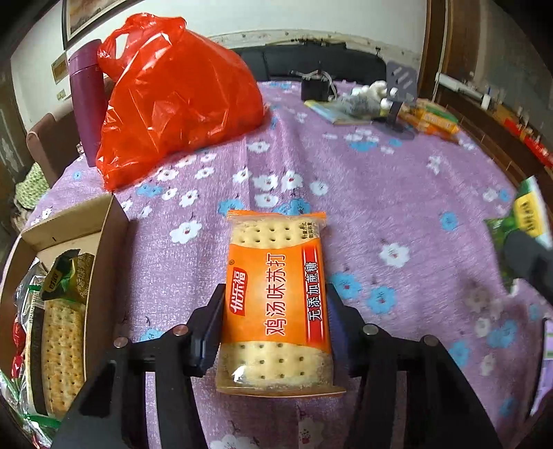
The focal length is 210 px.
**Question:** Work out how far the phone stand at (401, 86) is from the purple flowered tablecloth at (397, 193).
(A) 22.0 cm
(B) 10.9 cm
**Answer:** A

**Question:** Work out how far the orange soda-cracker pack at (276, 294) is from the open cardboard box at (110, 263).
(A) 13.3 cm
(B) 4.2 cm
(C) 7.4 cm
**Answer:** A

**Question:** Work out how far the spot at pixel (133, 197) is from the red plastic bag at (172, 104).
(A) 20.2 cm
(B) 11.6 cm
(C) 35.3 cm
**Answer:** B

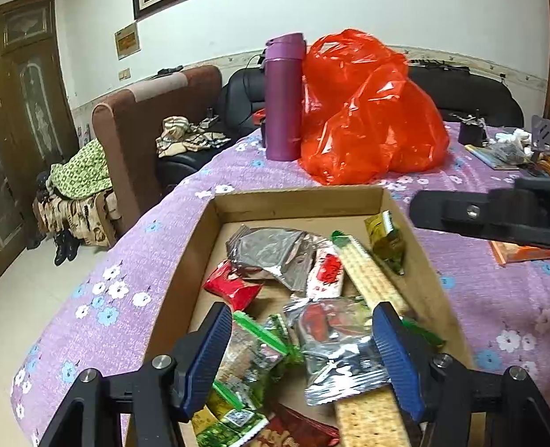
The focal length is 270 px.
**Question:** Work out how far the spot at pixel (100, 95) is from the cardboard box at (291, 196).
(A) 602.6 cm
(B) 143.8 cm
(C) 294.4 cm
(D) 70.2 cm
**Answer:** C

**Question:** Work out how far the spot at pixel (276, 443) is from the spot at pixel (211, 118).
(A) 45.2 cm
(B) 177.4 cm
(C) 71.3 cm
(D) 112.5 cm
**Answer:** B

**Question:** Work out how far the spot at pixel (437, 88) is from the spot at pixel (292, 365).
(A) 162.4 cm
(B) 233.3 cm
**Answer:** A

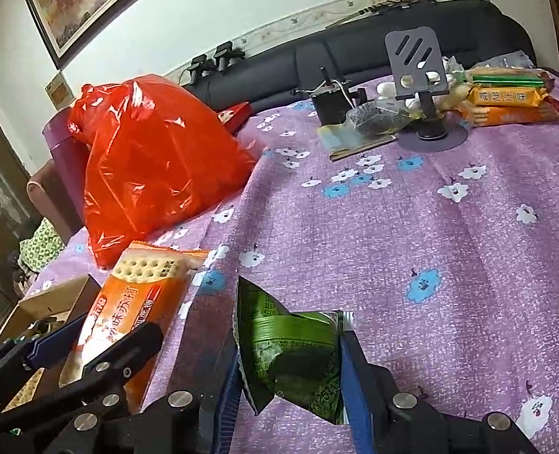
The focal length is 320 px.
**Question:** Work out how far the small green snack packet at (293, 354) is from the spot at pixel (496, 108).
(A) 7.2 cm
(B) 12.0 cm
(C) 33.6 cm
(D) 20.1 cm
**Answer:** C

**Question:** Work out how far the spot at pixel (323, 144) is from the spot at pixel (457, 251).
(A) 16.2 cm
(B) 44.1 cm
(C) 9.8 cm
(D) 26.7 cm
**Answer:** D

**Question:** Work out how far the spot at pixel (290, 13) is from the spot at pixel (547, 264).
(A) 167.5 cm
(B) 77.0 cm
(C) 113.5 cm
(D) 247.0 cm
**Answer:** A

